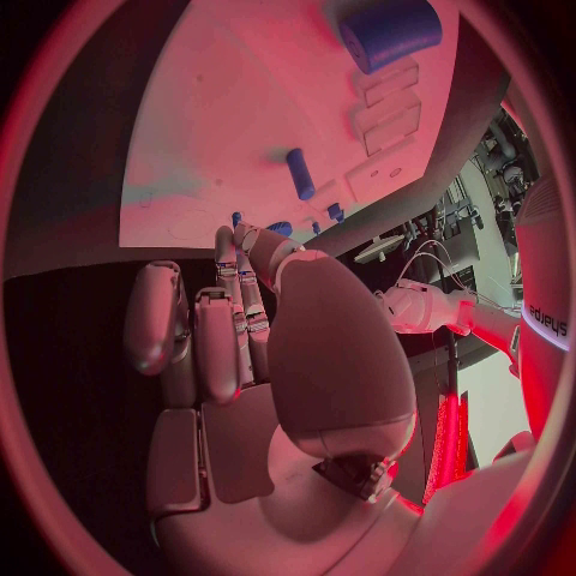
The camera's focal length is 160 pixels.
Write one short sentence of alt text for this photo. A robot hand reaches toward small blue objects on a white table under reddish light.
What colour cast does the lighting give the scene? Reddish-pink
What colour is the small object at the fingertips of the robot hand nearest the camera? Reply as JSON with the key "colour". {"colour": "blue"}
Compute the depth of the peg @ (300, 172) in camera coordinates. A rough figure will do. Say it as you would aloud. thirteen centimetres
